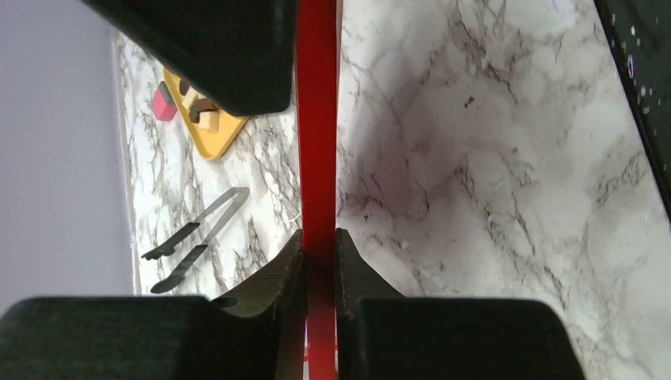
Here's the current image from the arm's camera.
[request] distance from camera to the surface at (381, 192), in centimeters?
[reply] Somewhere near 32.2 centimeters.
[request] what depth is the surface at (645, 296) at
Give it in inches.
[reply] Somewhere near 8.3 inches.
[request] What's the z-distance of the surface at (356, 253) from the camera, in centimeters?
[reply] Depth: 11.4 centimeters.
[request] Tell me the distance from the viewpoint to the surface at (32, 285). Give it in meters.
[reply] 0.523 meters from the camera.
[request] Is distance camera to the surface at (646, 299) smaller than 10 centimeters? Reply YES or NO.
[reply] NO.
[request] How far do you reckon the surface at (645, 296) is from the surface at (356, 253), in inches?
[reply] Roughly 8.4 inches in a straight line.
